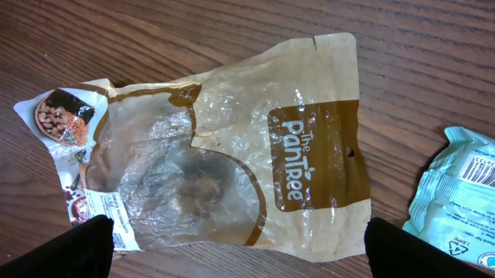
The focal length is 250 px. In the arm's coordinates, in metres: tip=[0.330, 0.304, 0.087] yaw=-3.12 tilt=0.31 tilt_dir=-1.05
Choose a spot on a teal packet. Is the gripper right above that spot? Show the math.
Teal packet: pixel (451, 222)
Where the gripper would land: (262, 174)
Gap right in the picture ≈ 0.113 m
Gap up in the picture ≈ -0.024 m
Picture right, in the arm's axes = (cos(yaw), sin(yaw)) = (cos(-3.12), sin(-3.12)) = (-1.000, -0.022)
Picture up, in the arm's axes = (-sin(yaw), cos(yaw)) = (0.022, -1.000)
Move = gap right × picture right + gap up × picture up = 0.113 × (-1.000, -0.022) + (-0.024) × (0.022, -1.000) = (-0.114, 0.022) m
Goal = tip + move = (0.330, 0.304) + (-0.114, 0.022) = (0.216, 0.326) m
Length of the move = √((-0.114)² + 0.022²) = 0.116 m
Lined up (within 0.02 m)? 0.116 ≥ 0.02, so no
